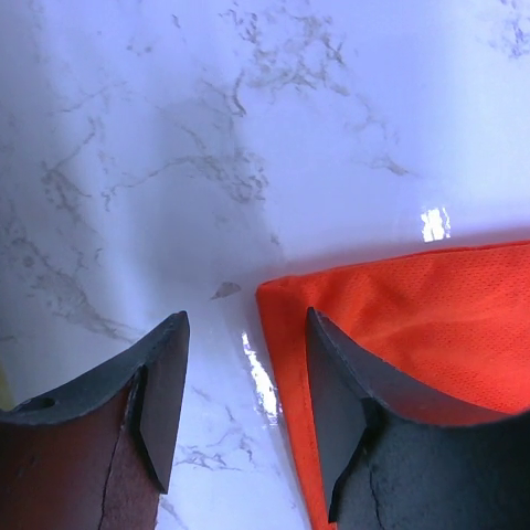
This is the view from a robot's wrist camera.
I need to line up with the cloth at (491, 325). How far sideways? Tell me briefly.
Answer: Close to 3.7 inches right.
